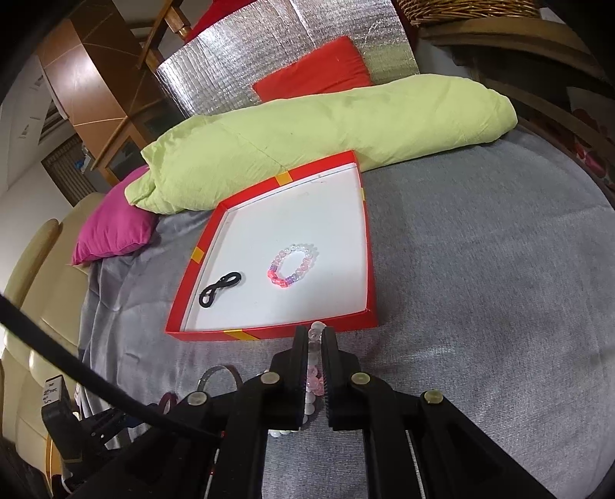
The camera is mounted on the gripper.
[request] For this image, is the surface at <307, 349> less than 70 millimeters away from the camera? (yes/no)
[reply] no
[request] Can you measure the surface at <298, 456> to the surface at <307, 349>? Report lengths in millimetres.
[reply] approx. 117 millimeters
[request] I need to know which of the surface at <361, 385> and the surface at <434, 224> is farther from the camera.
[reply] the surface at <434, 224>
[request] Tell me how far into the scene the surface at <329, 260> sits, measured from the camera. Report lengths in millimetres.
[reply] approx. 245 millimeters
